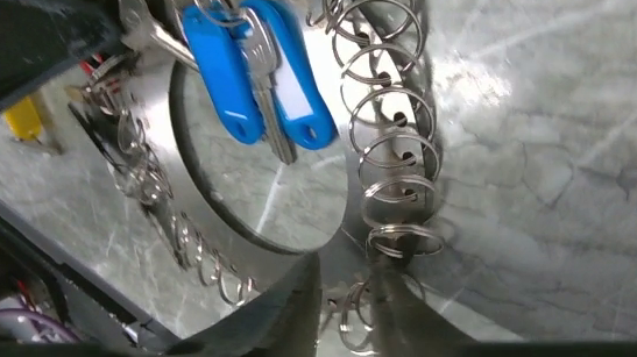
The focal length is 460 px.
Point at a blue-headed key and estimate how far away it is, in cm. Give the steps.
Pixel: (217, 54)
Opposite edges: (198, 8), (253, 142)
Apparent span = √((253 - 198)² + (142 - 8)²) = 145 px
True span ≈ 4.5 cm
Distance = focal length · true span / apparent span = 460 · 4.5 / 145 = 14.3 cm
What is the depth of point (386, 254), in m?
0.147
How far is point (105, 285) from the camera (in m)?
0.359
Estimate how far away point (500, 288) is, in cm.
13.4
